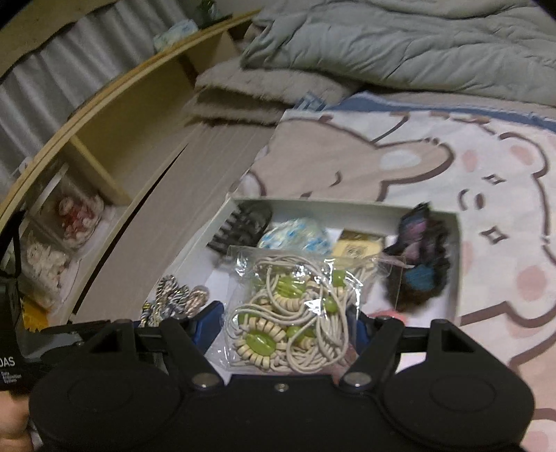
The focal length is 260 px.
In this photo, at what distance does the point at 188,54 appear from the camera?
856 millimetres

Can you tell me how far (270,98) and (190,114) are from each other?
1.058 ft

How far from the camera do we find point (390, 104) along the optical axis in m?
0.450

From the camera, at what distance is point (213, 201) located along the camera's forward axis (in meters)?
0.501

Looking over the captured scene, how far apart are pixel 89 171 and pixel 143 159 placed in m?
0.281

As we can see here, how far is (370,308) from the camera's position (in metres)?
0.250

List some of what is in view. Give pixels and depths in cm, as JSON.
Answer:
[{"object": "dark butterfly clip", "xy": [420, 257], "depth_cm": 20.8}, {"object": "bear-print blanket", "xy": [487, 181], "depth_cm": 27.2}]

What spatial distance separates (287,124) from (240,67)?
270 millimetres

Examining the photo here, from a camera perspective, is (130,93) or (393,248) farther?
(130,93)

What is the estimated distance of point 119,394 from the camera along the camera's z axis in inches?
1.69

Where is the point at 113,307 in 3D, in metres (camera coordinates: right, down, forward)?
(-0.331, 0.128, 0.415)

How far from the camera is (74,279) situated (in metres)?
0.509

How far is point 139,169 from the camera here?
28.46 inches

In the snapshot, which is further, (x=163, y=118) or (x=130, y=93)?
(x=163, y=118)

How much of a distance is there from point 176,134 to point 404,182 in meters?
0.774

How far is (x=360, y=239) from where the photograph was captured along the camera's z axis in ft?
0.915

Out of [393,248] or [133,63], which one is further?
[133,63]

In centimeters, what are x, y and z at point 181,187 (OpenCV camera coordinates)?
(-24.9, -13.2, 58.7)
